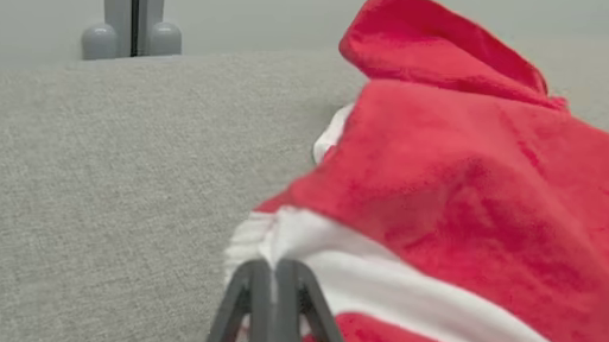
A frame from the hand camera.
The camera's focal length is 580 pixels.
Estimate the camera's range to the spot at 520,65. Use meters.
0.299 meters.
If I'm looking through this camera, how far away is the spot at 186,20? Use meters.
0.696 meters.
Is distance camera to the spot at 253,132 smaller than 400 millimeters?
Yes.
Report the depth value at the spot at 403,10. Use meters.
0.284 meters.
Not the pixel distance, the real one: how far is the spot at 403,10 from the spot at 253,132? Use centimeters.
9.1 centimeters.
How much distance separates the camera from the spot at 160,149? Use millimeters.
267 millimeters.
